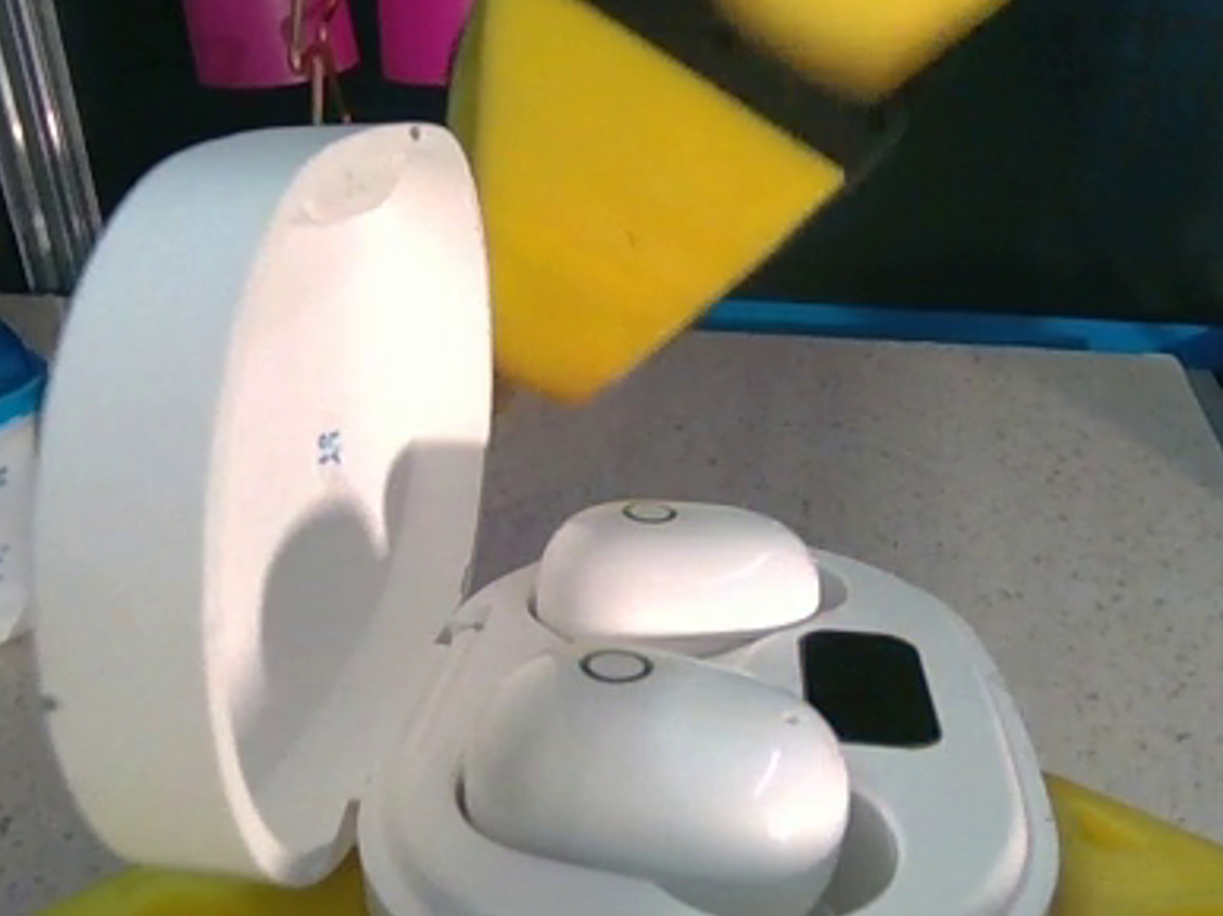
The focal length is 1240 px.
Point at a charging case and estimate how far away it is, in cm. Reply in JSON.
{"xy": [273, 664], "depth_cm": 7.2}
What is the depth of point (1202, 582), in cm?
47.6
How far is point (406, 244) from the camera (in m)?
0.090
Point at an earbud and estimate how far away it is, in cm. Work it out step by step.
Location: (668, 769)
Endpoints: (484, 715), (846, 830)
Size in pixels = √((846 - 484)² + (830 - 715)²) = 380 px
Actual size ≈ 2.0 cm
Depth = focal length × actual size / size in pixels = 1240 × 2.0 / 380 = 6.5 cm
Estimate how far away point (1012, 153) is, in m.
0.691
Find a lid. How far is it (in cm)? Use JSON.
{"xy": [267, 405], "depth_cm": 7.6}
